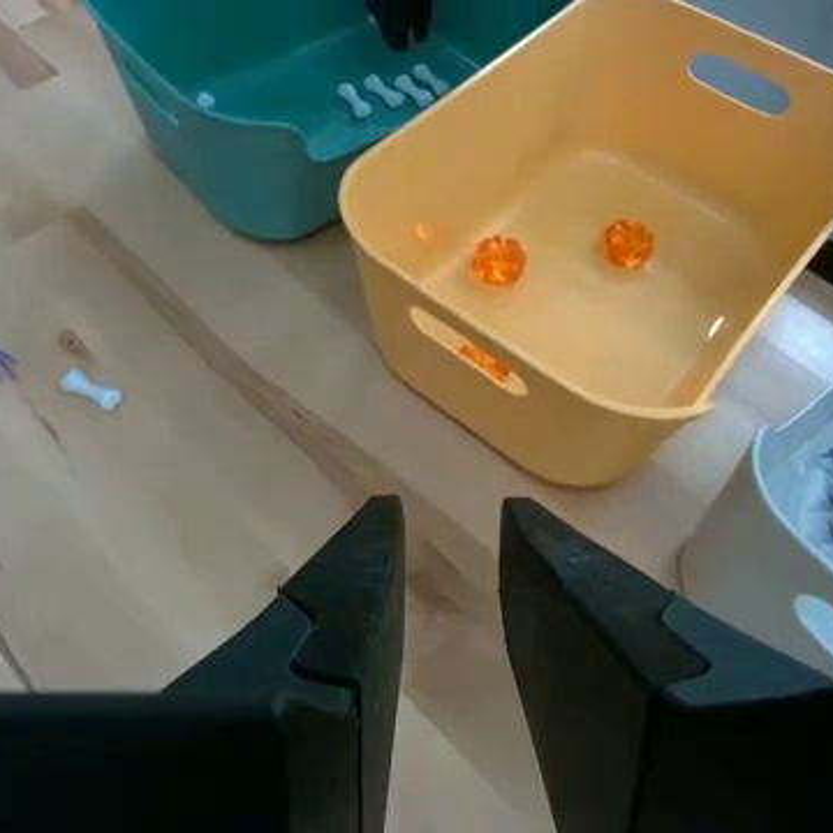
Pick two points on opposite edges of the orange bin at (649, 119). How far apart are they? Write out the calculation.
Actual size ≈ 15.8 cm
Edge pixels: (449, 97), (755, 325)
Size in pixels = √((755 − 449)² + (325 − 97)²) = 382 px
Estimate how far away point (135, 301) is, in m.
0.324
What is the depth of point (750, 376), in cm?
31.9
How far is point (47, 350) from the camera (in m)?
0.309
